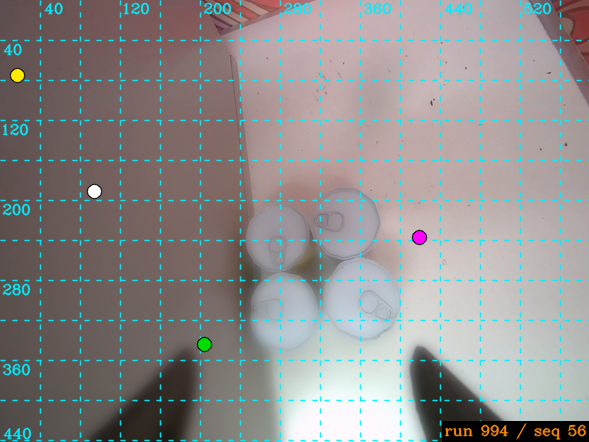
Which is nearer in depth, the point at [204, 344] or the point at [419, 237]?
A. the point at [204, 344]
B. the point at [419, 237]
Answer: A. the point at [204, 344]
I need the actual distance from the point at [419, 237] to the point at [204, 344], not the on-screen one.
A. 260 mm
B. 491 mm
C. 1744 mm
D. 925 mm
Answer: A. 260 mm
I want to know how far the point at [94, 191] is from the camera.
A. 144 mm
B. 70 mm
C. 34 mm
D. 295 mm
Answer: A. 144 mm
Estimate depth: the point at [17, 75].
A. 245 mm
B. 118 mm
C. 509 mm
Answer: B. 118 mm
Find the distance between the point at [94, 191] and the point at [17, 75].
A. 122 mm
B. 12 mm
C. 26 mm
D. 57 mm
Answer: D. 57 mm
